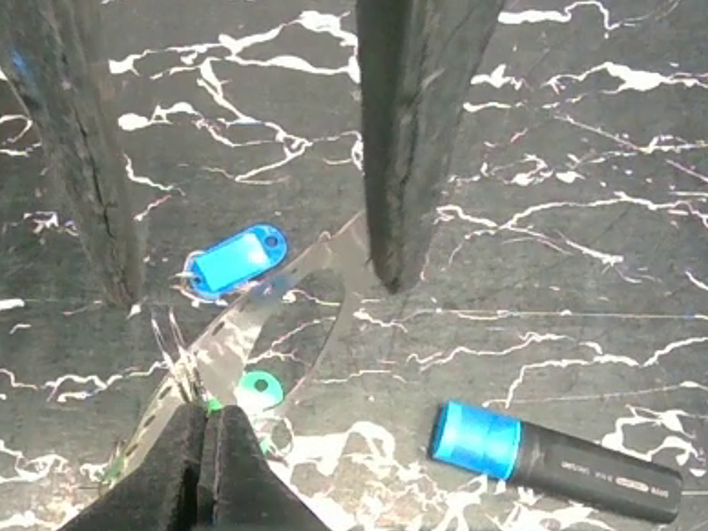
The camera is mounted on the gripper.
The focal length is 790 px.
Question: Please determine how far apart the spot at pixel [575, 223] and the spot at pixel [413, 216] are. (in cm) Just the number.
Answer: 28.5

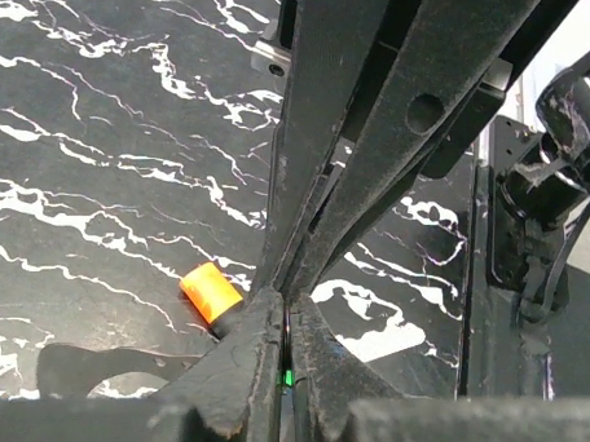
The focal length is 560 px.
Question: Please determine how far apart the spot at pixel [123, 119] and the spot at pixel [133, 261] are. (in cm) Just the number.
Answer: 12.1

